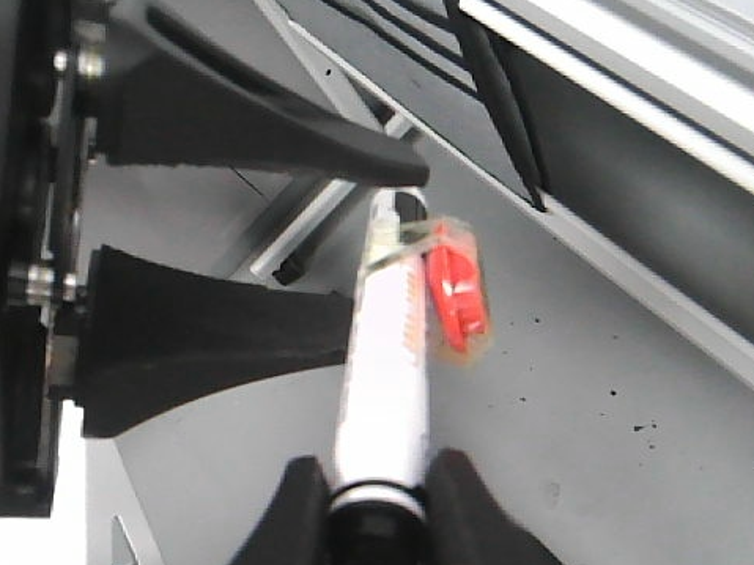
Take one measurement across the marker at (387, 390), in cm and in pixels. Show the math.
True span ≈ 1.3 cm
Opposite edges: (343, 388), (426, 393)
Span in the image = sqrt((426 - 343)^2 + (393 - 388)^2) = 83 px
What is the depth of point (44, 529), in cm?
42.7
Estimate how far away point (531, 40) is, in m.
0.407
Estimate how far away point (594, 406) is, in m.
1.033
